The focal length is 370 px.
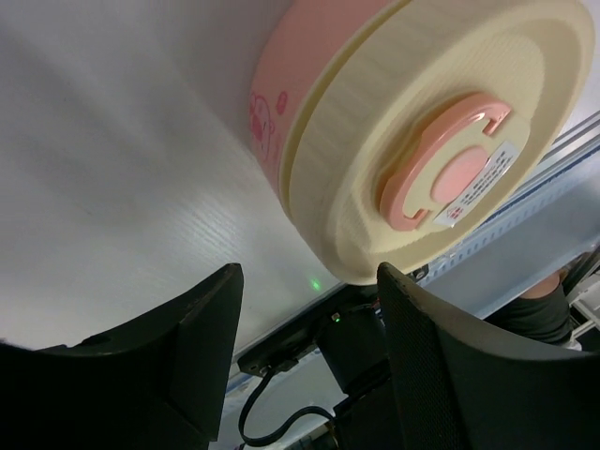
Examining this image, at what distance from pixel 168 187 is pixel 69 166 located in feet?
0.12

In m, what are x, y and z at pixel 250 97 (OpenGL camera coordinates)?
(-0.020, 0.048, -0.136)

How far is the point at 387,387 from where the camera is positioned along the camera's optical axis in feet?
0.90

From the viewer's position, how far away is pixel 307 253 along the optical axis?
0.836ft

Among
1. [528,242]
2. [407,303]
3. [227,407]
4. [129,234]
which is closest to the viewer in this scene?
[407,303]

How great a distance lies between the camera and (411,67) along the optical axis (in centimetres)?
8.8

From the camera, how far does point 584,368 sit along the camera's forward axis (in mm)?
40

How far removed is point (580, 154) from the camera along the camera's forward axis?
36.1cm

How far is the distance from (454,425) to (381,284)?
7.3 centimetres

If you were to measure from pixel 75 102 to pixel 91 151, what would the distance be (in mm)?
19

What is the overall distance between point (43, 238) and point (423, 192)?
148 millimetres

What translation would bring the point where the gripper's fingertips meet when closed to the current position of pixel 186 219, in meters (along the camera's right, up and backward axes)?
(-0.058, 0.022, -0.026)

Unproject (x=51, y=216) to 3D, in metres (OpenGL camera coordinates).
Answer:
(-0.098, 0.004, -0.140)

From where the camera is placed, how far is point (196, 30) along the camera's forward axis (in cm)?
11.7

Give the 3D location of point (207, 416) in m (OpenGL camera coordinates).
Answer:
(-0.027, -0.053, -0.100)

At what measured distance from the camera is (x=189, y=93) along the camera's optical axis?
0.13m

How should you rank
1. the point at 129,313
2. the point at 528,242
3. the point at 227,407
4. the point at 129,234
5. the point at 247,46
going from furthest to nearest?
the point at 528,242 → the point at 227,407 → the point at 129,313 → the point at 129,234 → the point at 247,46

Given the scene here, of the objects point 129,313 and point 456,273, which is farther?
point 456,273

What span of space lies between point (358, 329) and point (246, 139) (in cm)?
21.3

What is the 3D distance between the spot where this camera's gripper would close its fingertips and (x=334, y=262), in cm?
2.1

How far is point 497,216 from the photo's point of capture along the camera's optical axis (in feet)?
1.23

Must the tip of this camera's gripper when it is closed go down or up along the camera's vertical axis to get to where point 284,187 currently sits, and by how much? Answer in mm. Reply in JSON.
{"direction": "up", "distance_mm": 32}

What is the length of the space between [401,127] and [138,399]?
0.09 metres

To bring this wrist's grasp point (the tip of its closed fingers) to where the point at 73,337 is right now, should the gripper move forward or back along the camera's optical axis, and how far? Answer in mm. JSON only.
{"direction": "forward", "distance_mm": 52}

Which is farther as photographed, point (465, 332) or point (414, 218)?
point (414, 218)

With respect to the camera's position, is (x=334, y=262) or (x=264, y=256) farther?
(x=264, y=256)

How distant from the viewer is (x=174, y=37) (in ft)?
0.38
